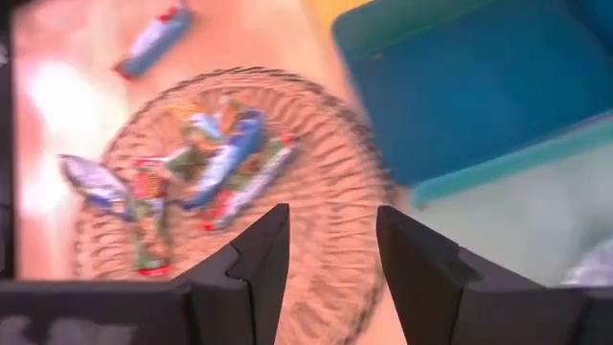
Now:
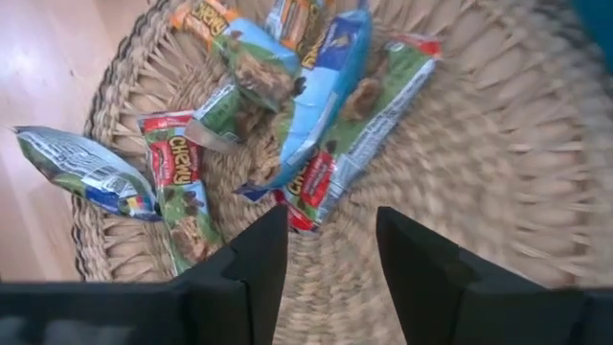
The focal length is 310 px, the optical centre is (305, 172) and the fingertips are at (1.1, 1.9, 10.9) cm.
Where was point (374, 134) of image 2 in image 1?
[259, 183]
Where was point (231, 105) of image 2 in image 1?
[185, 158]
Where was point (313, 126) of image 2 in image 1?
[218, 173]
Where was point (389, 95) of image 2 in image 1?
[267, 163]
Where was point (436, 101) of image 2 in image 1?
[296, 170]
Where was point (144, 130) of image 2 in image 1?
[135, 166]
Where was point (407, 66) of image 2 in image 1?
[277, 149]
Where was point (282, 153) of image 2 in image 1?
[199, 186]
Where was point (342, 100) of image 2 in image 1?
[238, 162]
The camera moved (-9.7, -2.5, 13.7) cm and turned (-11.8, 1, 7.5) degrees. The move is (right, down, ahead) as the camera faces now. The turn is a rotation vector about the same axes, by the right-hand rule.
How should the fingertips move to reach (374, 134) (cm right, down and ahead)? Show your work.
Same point in image 1: (259, 183)
Lens distortion: small
Corrected for the turn = (259, 183) rotated by (11.8, -1, -7.5) degrees = (250, 125)
Disparity in x = 250 - 374 = -124 px
Pixels from centre = 250 - 305 = -55 px
Depth = (focal length · move right - pixels from centre · move ahead) / disparity = (310 · (-9.7) - (-55) · 13.7) / (-124) = (-3007 - (-753.5)) / (-124) = -2253.5 / (-124) = 18.2 cm
Right of the camera = (x - centre x) · depth / focal length = (374 - 305) · 18.2 / 310 = 4.1 cm
Down from the camera = (y - centre y) · depth / focal length = (134 - 172) · 18.2 / 310 = -2.2 cm
From the fingertips = (right, down, depth) - fingertips = (4.1, -2.2, 18.2) - (1.1, 1.9, 10.9) = (3.0, -4.1, 7.3) cm
Between the fingers? no
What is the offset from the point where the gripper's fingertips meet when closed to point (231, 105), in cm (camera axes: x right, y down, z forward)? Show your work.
Same point in image 1: (185, 158)
Lens distortion: small
Corrected for the turn = (185, 158) rotated by (11.8, -1, -7.5) degrees = (170, 109)
Disparity in x = 170 - 231 = -61 px
Pixels from centre = 170 - 305 = -135 px
Depth = (focal length · move right - pixels from centre · move ahead) / disparity = (310 · (-9.7) - (-135) · 13.7) / (-61) = (-3007 - (-1849.5)) / (-61) = -1157.5 / (-61) = 19.0 cm
Right of the camera = (x - centre x) · depth / focal length = (231 - 305) · 19.0 / 310 = -4.5 cm
Down from the camera = (y - centre y) · depth / focal length = (105 - 172) · 19.0 / 310 = -4.1 cm
From the fingertips = (right, down, depth) - fingertips = (-4.5, -4.1, 19.0) - (1.1, 1.9, 10.9) = (-5.6, -6.0, 8.1) cm
Between the fingers? no
